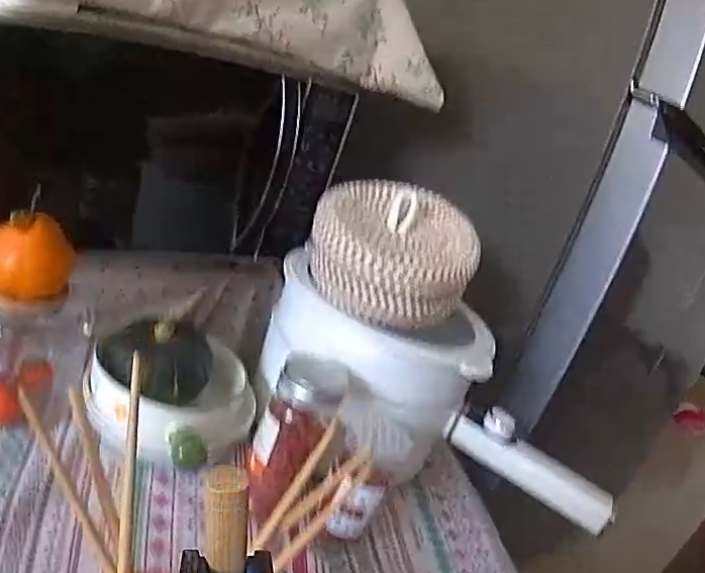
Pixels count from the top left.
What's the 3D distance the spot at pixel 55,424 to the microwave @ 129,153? 29.9 centimetres
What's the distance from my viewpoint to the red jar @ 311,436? 54.8 centimetres
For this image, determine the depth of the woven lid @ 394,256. 56.7 centimetres
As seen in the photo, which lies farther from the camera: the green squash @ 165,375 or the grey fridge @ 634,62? The grey fridge
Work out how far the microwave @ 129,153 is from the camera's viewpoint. 63.2 centimetres
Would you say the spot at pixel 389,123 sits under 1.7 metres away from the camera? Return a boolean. True
